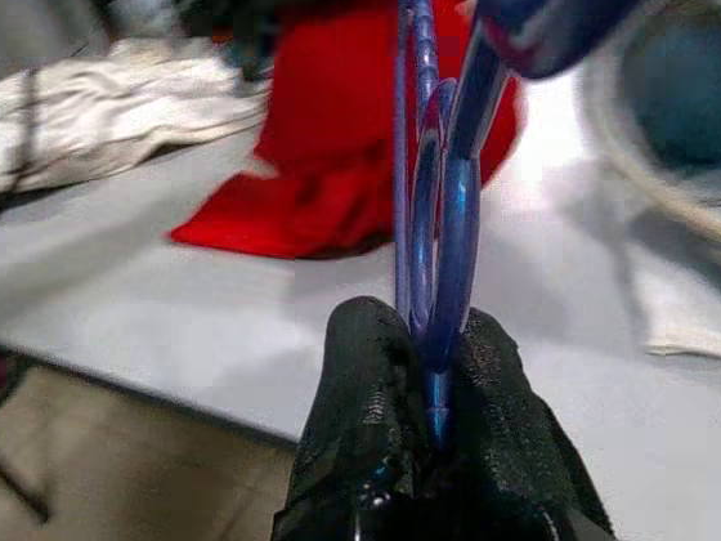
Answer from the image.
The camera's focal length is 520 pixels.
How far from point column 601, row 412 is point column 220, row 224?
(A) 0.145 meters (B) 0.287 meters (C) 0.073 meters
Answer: (B) 0.287 meters
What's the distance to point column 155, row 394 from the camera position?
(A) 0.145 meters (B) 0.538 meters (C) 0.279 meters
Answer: (C) 0.279 meters
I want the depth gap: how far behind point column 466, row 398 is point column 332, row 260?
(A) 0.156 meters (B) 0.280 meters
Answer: (B) 0.280 meters
